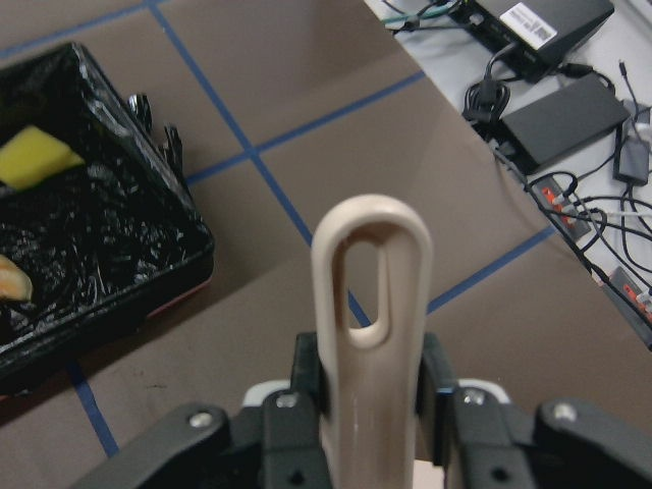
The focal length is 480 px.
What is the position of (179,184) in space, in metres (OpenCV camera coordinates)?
(-0.115, -0.044, 0.355)

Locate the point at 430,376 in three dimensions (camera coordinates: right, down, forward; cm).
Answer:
(2.6, 3.7, 13.1)

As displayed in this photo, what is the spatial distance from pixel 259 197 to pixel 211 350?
0.157 metres

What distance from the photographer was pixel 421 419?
0.146m

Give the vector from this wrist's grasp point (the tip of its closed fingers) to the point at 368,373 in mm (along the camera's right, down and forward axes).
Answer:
(-1, 2, -12)

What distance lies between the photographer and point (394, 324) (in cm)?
14.0

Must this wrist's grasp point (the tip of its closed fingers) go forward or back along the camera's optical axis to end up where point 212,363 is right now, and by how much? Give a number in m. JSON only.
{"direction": "forward", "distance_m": 0.263}

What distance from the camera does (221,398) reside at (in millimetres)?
414

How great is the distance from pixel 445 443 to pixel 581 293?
44.2cm

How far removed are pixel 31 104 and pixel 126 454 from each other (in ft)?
1.435

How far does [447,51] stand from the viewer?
0.679 meters

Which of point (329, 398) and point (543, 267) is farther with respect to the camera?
point (543, 267)

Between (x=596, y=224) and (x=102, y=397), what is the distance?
549 millimetres

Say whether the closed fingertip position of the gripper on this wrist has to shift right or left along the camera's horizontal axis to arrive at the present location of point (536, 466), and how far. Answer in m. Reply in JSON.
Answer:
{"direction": "right", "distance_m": 0.022}

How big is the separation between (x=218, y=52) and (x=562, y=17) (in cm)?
48.9

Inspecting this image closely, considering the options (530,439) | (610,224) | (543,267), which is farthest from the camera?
(610,224)

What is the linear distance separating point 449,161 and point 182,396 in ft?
1.180

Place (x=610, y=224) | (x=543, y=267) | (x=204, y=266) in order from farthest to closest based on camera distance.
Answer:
(x=610, y=224), (x=543, y=267), (x=204, y=266)

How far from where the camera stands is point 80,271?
1.375 ft

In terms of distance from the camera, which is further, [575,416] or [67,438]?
[67,438]

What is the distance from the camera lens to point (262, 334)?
43.6cm

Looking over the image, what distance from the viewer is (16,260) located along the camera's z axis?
41.5cm

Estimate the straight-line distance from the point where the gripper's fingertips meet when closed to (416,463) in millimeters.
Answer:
115

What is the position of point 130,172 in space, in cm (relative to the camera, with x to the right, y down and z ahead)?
(-19.3, -6.7, 45.1)

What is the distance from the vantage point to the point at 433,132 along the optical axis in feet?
1.755

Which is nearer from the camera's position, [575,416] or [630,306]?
[575,416]

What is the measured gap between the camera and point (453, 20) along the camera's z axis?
69.3cm
